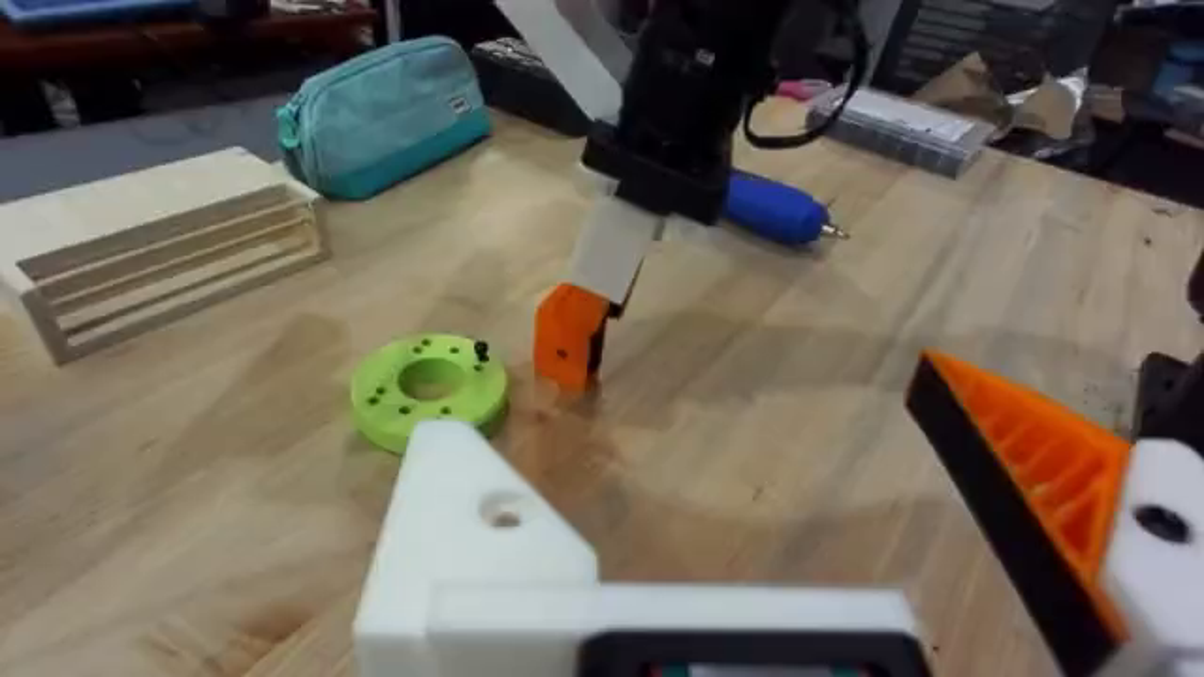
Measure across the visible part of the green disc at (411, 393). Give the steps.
Real size ≈ 8.6 cm
Opposite edges: (353, 406), (505, 373)
Size in the image = √((505 − 353)² + (406 − 373)²) = 156 px
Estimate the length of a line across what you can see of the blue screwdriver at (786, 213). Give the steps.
Real size ≈ 4.5 cm
Opposite edges: (778, 240), (795, 189)
Size in the image = √((795 − 778)² + (240 − 189)²) = 54 px
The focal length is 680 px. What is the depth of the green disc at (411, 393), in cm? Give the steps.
Distance = focal length × real size ÷ size in the image = 680 × 8.6 ÷ 156 = 37.5 cm
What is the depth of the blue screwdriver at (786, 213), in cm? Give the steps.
Distance = focal length × real size ÷ size in the image = 680 × 4.5 ÷ 54 = 56.7 cm
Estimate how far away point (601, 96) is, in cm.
30.6
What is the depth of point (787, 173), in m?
0.736
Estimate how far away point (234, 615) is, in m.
0.292
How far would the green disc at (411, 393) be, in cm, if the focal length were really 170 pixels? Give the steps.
Distance = focal length × real size ÷ size in the image = 170 × 8.6 ÷ 156 = 9.4 cm
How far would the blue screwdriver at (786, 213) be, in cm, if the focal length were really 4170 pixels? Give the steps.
Distance = focal length × real size ÷ size in the image = 4170 × 4.5 ÷ 54 = 347.5 cm
